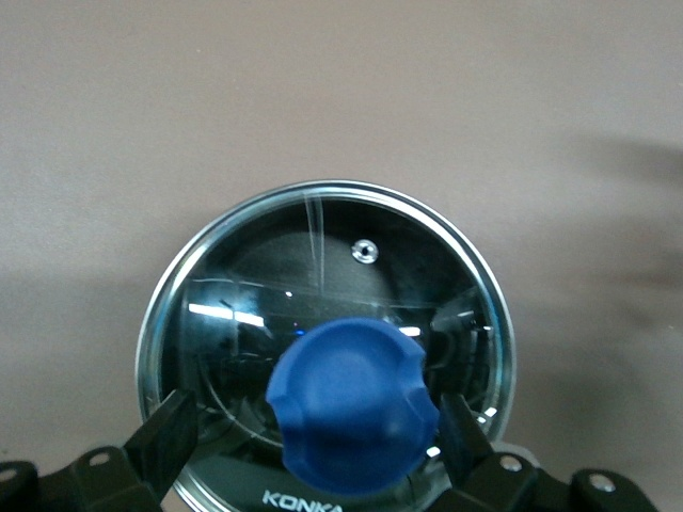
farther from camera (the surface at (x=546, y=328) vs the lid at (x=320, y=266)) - the surface at (x=546, y=328)
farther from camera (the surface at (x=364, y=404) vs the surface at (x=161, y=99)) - the surface at (x=161, y=99)
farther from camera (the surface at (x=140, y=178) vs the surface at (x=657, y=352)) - the surface at (x=657, y=352)
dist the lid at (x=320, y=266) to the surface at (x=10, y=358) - 19.2 centimetres
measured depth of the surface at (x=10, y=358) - 24.2 centimetres
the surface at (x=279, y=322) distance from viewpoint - 22.9 centimetres
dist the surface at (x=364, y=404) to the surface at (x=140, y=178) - 20.2 centimetres
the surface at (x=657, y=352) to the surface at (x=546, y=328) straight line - 9.3 centimetres
